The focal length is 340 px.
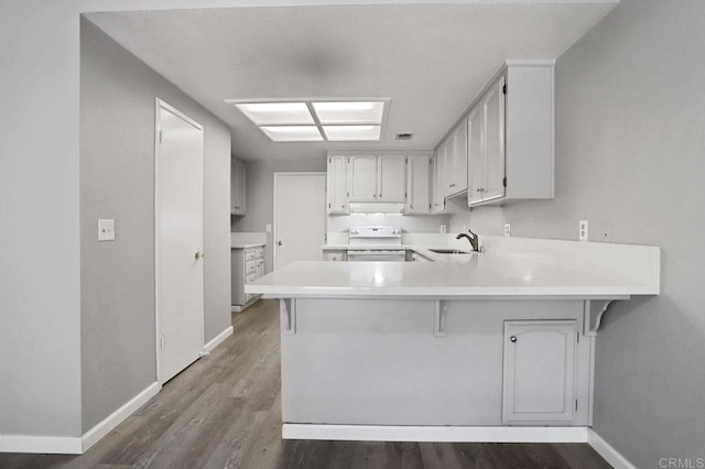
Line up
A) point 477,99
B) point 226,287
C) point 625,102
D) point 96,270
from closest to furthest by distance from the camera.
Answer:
point 625,102 < point 96,270 < point 477,99 < point 226,287

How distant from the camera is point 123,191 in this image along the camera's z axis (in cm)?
212

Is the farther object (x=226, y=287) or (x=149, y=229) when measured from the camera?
(x=226, y=287)

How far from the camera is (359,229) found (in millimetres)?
4945

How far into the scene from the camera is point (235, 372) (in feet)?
9.04

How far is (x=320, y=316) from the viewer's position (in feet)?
6.12

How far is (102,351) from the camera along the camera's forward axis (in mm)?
1941

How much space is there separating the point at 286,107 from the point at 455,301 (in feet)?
7.01

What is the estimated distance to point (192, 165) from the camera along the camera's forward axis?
9.66 ft

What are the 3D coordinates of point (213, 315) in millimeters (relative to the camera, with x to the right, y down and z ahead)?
(-1366, 794, 3352)

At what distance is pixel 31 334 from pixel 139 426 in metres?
0.78

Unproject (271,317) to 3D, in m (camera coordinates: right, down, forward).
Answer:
(-1.03, 1.06, 4.36)

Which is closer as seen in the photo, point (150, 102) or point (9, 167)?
point (9, 167)

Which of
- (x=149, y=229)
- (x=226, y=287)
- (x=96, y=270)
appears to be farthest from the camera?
(x=226, y=287)

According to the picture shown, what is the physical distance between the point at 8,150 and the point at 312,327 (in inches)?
72.8

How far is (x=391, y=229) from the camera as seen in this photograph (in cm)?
496

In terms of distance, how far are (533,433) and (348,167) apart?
147 inches

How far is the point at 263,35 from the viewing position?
194cm

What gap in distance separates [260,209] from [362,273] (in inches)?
167

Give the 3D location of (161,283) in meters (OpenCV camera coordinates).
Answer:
(-1.39, 0.36, 2.49)

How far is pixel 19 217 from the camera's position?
1.79m

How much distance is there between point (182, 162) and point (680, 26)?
9.96 feet

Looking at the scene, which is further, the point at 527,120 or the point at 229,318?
the point at 229,318
